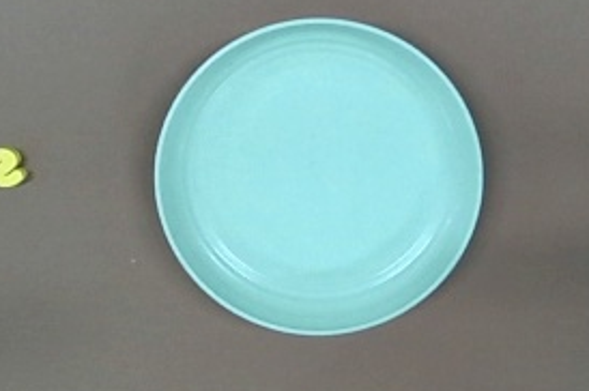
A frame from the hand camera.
the blue plate width estimate - 20 centimetres
camera-to-blue plate distance - 52 centimetres
